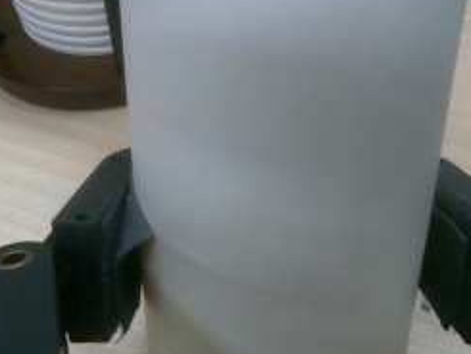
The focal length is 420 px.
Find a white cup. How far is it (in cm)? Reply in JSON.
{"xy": [287, 147], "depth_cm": 5.3}
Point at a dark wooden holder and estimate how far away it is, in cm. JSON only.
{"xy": [47, 75], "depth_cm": 16.4}
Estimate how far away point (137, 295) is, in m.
0.074
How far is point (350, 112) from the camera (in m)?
0.052
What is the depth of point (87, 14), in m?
0.158
